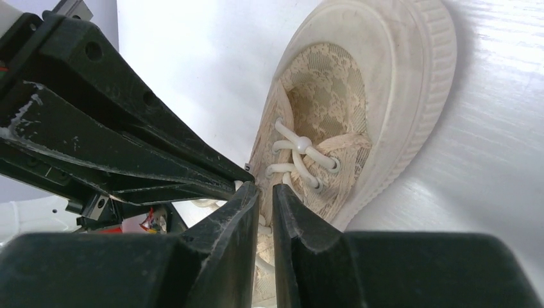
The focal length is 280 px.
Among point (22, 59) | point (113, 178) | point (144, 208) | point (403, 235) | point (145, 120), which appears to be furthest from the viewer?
point (144, 208)

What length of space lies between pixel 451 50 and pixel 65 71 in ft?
0.54

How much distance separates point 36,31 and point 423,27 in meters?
0.15

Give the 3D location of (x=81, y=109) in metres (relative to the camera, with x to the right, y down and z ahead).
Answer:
(-0.084, -0.019, 0.123)

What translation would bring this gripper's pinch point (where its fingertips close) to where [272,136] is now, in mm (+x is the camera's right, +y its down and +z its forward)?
(5, -28, 28)

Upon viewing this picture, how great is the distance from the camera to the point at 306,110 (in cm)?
17.7

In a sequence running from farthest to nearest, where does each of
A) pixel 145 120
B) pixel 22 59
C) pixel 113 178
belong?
pixel 113 178
pixel 145 120
pixel 22 59

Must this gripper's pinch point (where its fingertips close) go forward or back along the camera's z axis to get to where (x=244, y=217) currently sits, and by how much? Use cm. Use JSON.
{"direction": "back", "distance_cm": 4.9}

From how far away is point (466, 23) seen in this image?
0.434 feet

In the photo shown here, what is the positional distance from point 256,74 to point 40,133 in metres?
0.19

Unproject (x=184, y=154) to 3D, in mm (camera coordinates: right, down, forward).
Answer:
(-46, 1, 148)

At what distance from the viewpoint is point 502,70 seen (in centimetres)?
12.5

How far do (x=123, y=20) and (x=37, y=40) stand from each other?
57.0 cm

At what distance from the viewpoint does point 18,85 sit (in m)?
0.10

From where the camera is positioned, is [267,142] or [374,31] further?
[267,142]

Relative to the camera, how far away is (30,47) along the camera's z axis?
4.06 inches

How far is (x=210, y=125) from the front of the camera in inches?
13.66

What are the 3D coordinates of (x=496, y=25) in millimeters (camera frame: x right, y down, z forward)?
(103, -58, 124)

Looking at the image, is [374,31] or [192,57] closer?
[374,31]

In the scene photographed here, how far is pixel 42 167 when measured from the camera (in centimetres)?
11.8

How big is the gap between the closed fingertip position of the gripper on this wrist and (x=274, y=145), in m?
0.03

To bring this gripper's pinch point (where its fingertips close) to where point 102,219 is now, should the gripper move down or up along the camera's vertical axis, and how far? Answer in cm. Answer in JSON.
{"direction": "down", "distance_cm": 9.9}

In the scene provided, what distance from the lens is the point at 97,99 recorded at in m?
0.12

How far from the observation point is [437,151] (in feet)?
0.49

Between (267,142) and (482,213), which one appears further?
(267,142)

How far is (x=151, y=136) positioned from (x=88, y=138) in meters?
0.03

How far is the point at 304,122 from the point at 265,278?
10.5 centimetres
